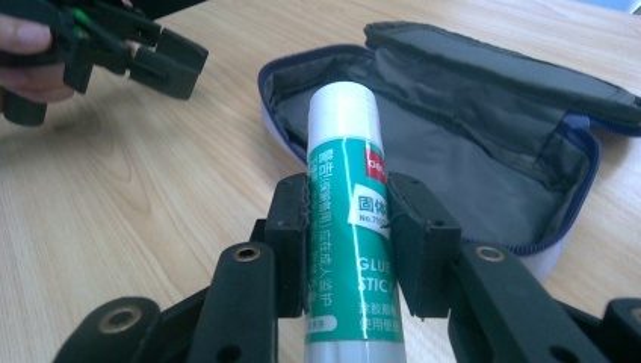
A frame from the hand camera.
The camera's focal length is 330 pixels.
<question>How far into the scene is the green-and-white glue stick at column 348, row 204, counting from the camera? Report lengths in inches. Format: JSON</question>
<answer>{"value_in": 3.6}</answer>
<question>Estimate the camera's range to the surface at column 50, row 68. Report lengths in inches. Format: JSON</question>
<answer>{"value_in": 8.7}</answer>
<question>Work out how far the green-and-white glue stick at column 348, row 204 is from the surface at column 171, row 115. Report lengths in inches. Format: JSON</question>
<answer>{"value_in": 9.9}</answer>
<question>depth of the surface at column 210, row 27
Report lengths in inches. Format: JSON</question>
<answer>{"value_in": 15.8}</answer>
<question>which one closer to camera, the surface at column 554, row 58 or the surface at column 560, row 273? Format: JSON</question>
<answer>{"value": "surface at column 560, row 273"}</answer>
